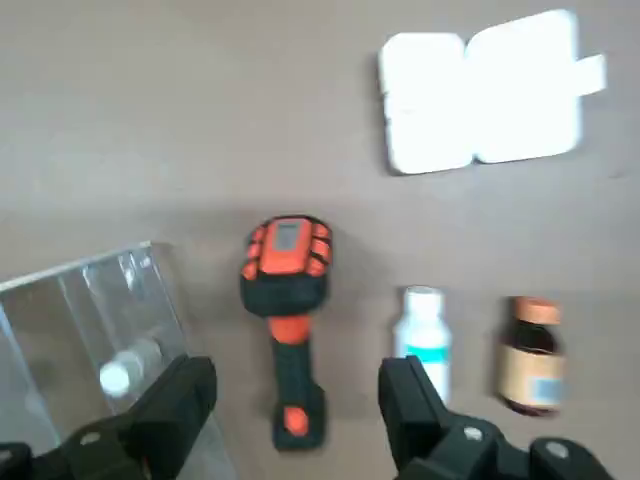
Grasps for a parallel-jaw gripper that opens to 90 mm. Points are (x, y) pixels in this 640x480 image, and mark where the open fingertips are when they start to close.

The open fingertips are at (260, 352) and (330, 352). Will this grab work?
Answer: Yes

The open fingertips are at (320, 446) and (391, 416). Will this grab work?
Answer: No

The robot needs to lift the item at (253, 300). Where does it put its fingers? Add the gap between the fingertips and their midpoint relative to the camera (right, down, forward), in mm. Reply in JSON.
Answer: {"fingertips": [[263, 336], [325, 338]], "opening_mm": 51, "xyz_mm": [-24, 77, 317]}

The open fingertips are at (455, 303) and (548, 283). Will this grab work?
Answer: No

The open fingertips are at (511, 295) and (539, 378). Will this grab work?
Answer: No

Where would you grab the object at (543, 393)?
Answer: [[489, 345], [562, 354]]

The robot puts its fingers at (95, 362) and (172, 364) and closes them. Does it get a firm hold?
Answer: Yes

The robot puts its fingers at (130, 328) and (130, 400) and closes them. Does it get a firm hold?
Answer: Yes

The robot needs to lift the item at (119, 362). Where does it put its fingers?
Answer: [[114, 344], [152, 385]]

